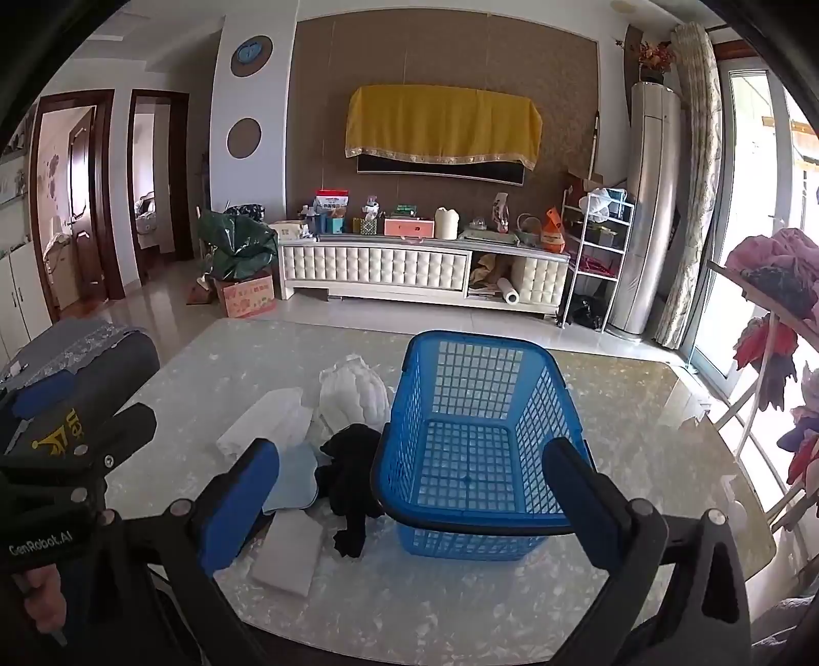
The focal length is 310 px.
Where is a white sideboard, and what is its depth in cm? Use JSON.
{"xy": [365, 267], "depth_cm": 166.1}
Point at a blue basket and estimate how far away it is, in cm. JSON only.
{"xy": [479, 406], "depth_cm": 41.8}
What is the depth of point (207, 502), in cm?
6.3
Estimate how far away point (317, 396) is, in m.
0.47
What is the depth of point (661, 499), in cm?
29.6
